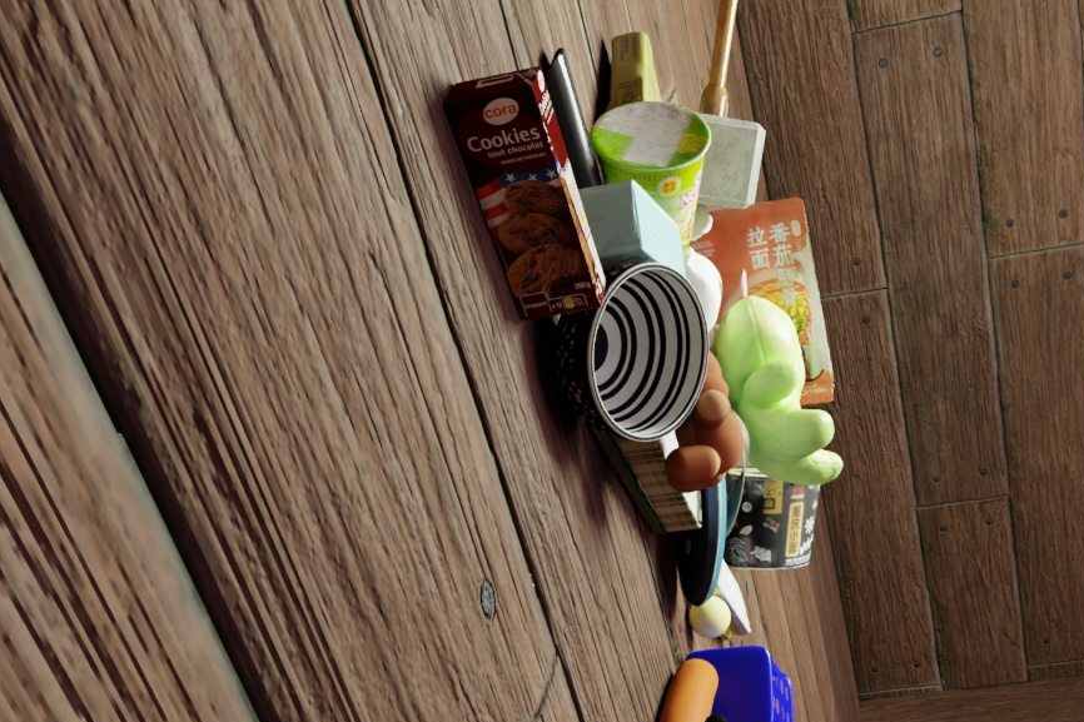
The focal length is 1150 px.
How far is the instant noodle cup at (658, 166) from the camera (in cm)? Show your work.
Opposite edges: (683, 107), (683, 245)
True size ≈ 11.7 cm
Size in pixels = 245 - 107 = 138 px
Distance = focal length · true size / size in pixels = 1150 · 11.7 / 138 = 97.5 cm
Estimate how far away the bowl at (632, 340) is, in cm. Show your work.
Opposite edges: (638, 262), (638, 442)
True size ≈ 12.3 cm
Size in pixels = 442 - 262 = 180 px
Distance = focal length · true size / size in pixels = 1150 · 12.3 / 180 = 78.6 cm
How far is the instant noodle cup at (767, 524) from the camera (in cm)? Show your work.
Opposite edges: (754, 468), (732, 567)
True size ≈ 11.8 cm
Size in pixels = √((754 - 732)² + (567 - 468)²) = 101 px
Distance = focal length · true size / size in pixels = 1150 · 11.8 / 101 = 134.4 cm
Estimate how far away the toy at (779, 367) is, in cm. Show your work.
Opposite edges: (742, 275), (809, 485)
True size ≈ 21.8 cm
Size in pixels = √((809 - 742)² + (485 - 275)²) = 220 px
Distance = focal length · true size / size in pixels = 1150 · 21.8 / 220 = 114.0 cm
